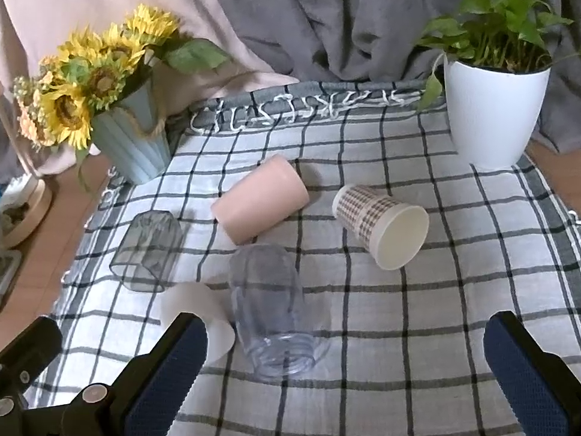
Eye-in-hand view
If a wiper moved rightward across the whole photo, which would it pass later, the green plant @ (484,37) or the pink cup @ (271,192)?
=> the green plant
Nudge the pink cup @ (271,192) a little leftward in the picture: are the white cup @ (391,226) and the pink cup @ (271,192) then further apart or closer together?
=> further apart
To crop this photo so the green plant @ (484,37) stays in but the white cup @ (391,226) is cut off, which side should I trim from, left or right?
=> left
